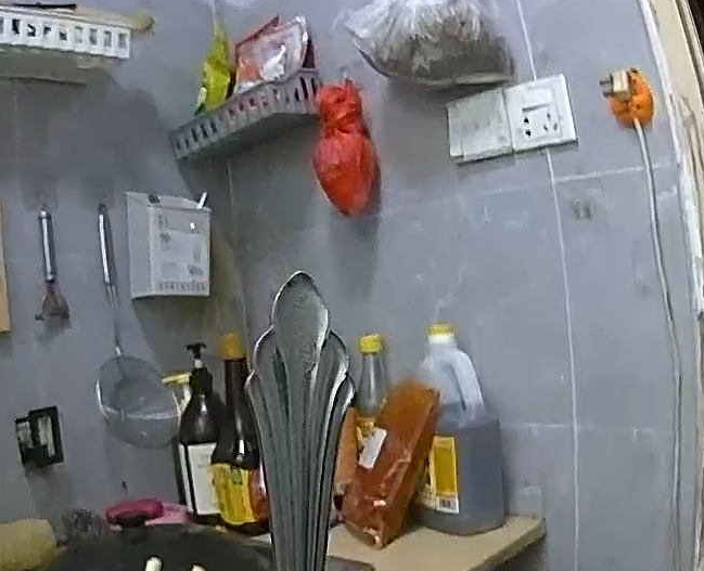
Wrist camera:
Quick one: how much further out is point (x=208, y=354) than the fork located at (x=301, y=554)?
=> 83.5 centimeters.
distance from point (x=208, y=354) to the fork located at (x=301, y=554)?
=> 86.0 centimeters.
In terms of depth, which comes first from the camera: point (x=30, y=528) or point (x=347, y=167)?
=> Point (x=30, y=528).
